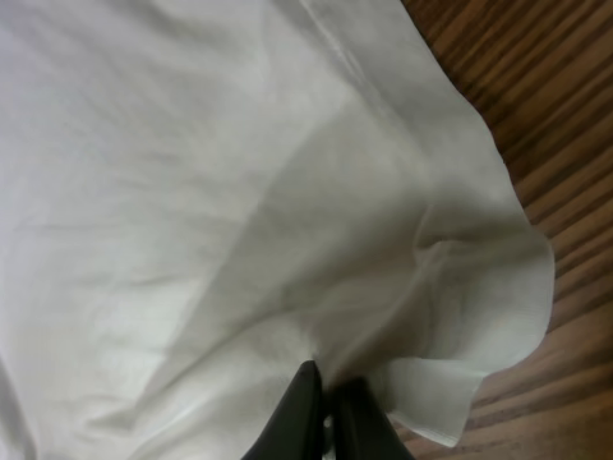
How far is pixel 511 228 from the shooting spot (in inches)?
5.41

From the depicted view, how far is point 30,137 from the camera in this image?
0.225 m

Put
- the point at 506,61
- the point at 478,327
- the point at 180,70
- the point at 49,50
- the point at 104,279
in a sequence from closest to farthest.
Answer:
1. the point at 506,61
2. the point at 478,327
3. the point at 180,70
4. the point at 49,50
5. the point at 104,279

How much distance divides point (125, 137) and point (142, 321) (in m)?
0.118

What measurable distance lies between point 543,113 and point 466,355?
3.45 inches

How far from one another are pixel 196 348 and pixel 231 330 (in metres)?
0.034

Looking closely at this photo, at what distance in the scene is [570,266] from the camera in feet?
0.451

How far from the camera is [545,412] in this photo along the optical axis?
170 millimetres

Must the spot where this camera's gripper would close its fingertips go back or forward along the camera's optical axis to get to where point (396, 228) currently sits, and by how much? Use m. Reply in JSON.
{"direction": "forward", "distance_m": 0.066}

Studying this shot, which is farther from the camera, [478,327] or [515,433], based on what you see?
[515,433]

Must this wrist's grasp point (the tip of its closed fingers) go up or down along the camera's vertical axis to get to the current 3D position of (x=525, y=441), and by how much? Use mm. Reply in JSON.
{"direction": "down", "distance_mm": 62}

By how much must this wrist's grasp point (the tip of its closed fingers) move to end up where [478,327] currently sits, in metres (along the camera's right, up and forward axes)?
(0.055, -0.001, 0.050)

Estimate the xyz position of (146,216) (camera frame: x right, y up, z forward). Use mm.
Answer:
(-81, 7, 217)

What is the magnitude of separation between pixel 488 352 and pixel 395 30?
11.6 centimetres

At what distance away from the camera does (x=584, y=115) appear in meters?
0.116

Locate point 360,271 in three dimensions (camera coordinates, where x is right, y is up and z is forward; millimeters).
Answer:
(23, -18, 175)

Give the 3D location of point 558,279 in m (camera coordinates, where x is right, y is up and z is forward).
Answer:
(0.090, -0.018, 0.141)

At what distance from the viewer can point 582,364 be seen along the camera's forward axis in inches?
6.00

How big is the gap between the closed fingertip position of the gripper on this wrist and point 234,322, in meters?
0.137

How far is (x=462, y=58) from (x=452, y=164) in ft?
0.110

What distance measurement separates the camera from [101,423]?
345mm

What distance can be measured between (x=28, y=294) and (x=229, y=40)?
10.05 inches

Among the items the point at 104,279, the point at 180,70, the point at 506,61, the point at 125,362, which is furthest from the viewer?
the point at 125,362

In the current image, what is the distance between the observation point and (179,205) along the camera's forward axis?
20.5 cm

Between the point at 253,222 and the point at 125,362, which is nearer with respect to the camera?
the point at 253,222

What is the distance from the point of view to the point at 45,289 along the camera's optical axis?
29.4 centimetres

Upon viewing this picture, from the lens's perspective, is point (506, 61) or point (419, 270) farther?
point (419, 270)
